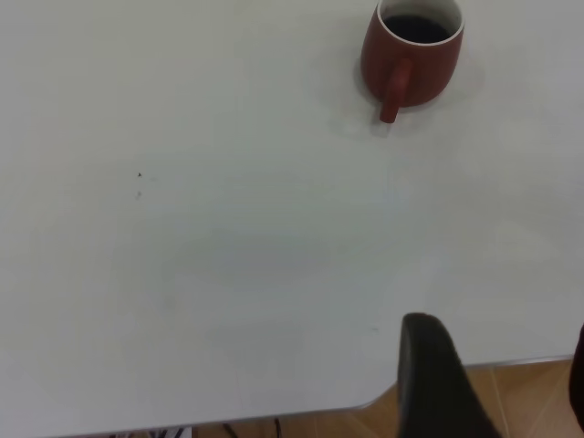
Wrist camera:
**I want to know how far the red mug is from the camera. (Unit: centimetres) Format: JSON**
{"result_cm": 51.4}

